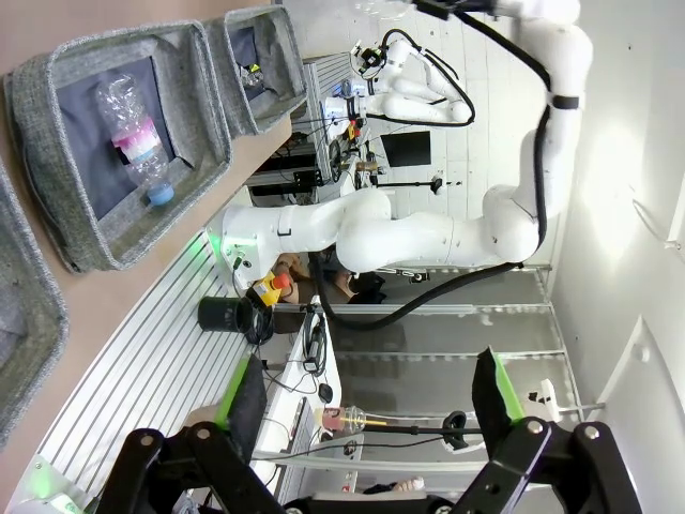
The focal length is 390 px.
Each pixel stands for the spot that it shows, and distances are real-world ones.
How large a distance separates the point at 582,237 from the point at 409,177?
167.6cm

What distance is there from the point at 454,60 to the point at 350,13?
0.974 m

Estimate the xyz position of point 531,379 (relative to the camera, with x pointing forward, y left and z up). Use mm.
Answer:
(2903, -1551, -970)

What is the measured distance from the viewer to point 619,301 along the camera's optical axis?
7.291 feet

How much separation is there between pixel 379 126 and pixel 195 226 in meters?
2.287

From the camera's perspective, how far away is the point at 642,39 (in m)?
1.565

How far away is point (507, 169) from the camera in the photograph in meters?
3.317

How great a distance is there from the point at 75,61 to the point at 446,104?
1.859 metres

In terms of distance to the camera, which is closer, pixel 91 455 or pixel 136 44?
pixel 136 44

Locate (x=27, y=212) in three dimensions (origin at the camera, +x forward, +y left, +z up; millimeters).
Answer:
(273, 298, 48)

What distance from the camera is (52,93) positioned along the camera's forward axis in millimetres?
217

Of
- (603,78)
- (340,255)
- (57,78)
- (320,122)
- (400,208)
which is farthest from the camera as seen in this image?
(400,208)

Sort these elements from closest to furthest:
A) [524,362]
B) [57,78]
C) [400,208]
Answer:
[57,78], [524,362], [400,208]

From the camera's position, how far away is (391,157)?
9.268 feet

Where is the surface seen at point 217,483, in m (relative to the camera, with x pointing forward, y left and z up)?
(0.078, 0.030, -0.052)

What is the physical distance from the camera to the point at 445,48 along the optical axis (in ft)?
9.367

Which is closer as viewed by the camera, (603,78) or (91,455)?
(91,455)

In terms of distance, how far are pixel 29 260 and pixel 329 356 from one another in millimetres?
1299

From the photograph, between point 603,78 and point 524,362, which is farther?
point 524,362

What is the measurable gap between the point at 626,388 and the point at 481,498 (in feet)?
9.115

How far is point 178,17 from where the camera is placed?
0.472 m

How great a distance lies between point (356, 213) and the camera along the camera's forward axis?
0.823 m

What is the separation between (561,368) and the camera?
291.0 cm
